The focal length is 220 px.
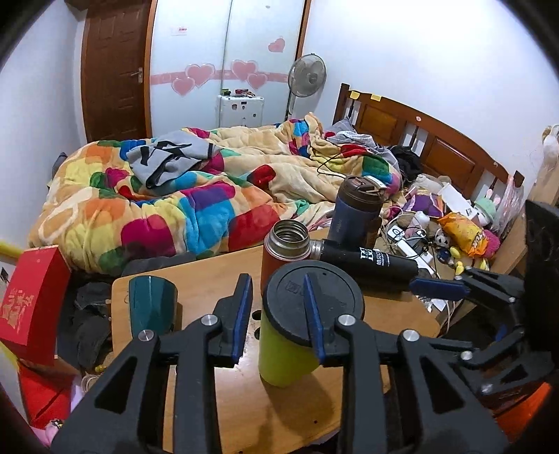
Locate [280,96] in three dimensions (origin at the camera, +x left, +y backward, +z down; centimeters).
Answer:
(-0.3, -207.1, -142.3)

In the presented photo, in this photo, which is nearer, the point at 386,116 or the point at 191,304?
the point at 191,304

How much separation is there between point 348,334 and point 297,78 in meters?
1.912

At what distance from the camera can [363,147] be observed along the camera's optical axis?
0.859 metres

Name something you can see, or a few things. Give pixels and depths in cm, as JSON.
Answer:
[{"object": "teal cup", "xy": [152, 306], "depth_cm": 21.8}, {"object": "colourful quilt", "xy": [157, 203], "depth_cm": 51.1}]

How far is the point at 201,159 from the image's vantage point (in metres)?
0.731

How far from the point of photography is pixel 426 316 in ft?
1.044

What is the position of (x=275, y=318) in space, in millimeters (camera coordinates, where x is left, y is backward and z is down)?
(3, -112, 52)

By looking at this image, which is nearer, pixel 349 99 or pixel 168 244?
pixel 168 244

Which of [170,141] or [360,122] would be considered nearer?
[170,141]

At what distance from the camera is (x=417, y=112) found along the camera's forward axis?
40.03 inches

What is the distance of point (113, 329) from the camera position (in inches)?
8.92

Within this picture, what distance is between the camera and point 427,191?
938mm

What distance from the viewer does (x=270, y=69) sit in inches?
71.23

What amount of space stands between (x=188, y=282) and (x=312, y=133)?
2.951ft

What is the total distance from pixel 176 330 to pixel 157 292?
0.071 metres

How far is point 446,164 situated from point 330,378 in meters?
1.307

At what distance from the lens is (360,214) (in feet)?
1.102
